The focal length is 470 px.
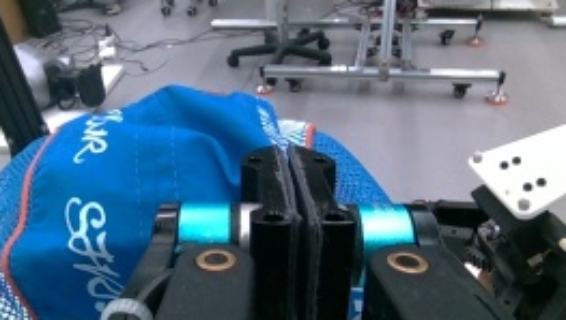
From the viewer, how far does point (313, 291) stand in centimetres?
8.4

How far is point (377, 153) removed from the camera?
1590 millimetres

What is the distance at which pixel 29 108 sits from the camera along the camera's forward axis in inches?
45.24

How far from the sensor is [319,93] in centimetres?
194.0

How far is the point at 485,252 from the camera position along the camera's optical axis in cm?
30.3

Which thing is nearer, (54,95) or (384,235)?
(384,235)

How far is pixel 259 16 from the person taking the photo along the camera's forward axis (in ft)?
9.007

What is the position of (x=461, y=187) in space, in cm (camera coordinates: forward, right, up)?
(142.8, 52.2, -8.3)

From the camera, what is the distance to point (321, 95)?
1928mm

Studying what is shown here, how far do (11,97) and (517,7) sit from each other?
2.316 m

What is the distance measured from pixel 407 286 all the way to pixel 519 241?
23.8 cm

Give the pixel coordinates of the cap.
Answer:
[95,207]

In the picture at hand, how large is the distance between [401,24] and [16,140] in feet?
5.719

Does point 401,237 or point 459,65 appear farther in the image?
point 459,65

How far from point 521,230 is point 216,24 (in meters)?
2.555

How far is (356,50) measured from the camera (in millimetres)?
2213

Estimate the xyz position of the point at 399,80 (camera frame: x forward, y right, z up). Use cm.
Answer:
(187.7, 44.8, 31.0)

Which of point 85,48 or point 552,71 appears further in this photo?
point 85,48
